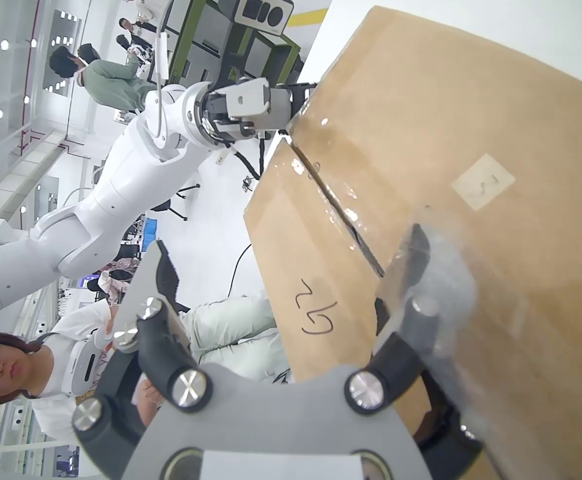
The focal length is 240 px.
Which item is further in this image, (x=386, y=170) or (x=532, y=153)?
(x=386, y=170)

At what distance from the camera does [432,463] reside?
2.10 inches

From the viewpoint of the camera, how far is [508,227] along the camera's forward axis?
0.089 metres

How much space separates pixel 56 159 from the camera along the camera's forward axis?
15.159 ft

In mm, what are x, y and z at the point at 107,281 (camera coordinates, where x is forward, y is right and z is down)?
(3349, -2749, 626)

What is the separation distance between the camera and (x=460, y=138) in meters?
0.107

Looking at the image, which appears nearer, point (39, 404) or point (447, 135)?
point (447, 135)

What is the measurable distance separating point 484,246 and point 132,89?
2.405 meters

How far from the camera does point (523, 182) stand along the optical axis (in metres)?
0.086

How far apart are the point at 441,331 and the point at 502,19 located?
0.368 metres

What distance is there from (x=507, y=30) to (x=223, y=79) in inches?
61.41

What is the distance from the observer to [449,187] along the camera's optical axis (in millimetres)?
108

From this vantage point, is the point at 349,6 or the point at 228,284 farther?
the point at 228,284

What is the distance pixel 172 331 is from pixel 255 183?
180.6 centimetres

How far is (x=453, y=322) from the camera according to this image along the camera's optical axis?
2.89 inches

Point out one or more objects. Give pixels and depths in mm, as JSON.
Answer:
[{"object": "green equipment rack", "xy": [212, 32], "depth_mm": 1240}]

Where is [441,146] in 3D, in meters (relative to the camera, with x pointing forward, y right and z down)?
(0.114, 0.076, -0.047)

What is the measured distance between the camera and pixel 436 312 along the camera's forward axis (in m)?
0.069
